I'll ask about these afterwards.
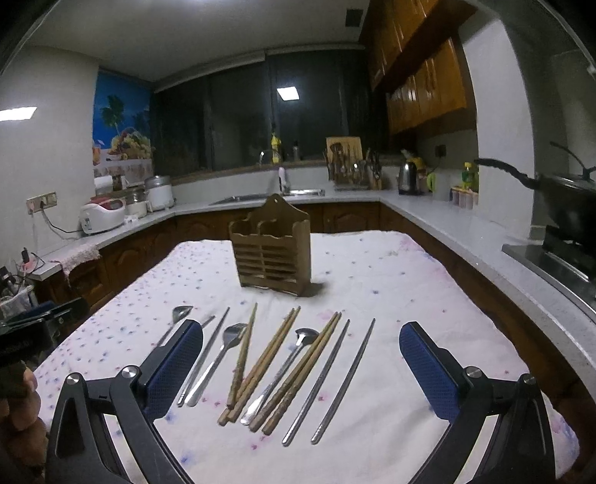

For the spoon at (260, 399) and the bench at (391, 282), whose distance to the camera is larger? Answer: Farther: the bench
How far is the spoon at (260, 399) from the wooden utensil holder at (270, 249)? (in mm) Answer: Roughly 261 millimeters in a straight line.
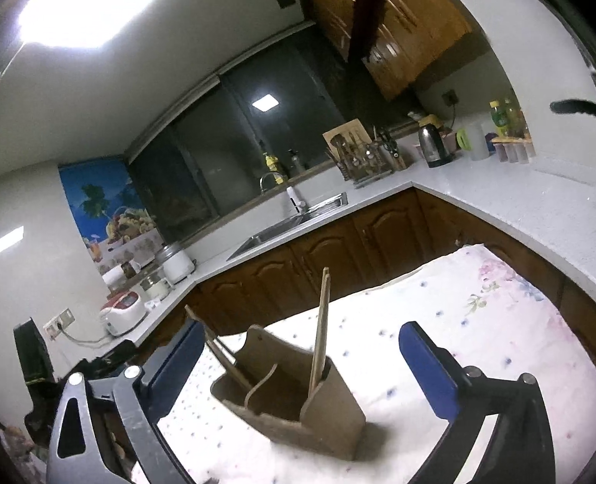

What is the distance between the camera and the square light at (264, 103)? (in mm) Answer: The depth is 1558 millimeters.
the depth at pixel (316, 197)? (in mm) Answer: Maybe 1587 millimeters.
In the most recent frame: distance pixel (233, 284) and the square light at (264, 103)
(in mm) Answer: Around 1336 millimeters.
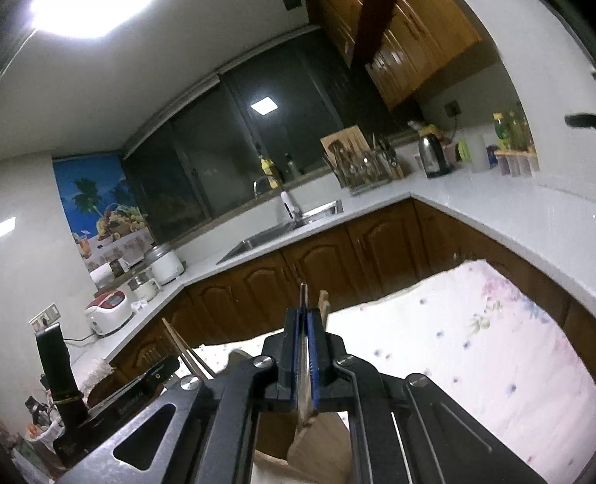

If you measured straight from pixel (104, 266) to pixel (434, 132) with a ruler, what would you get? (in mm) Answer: Estimated: 2359 millimeters.
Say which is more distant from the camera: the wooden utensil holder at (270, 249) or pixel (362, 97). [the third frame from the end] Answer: I'd go with pixel (362, 97).
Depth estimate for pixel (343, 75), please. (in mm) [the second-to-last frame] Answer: The depth is 1394 millimeters.
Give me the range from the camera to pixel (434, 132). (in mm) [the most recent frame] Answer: 1114 millimeters, roughly.
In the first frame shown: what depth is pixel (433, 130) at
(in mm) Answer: I'd estimate 1214 millimeters.
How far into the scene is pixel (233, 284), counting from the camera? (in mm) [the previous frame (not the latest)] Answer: I'd say 1318 millimeters.
